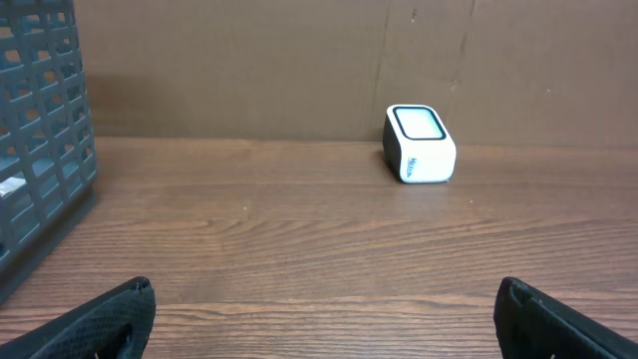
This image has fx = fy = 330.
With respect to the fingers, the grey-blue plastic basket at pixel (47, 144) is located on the left.
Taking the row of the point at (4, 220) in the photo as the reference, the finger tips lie below it.
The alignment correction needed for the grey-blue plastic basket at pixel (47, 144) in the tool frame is 25.4 centimetres left and 2.9 centimetres down.
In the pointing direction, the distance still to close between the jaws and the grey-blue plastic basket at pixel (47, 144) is 21.2 centimetres.
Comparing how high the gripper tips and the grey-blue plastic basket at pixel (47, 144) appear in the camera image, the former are lower.
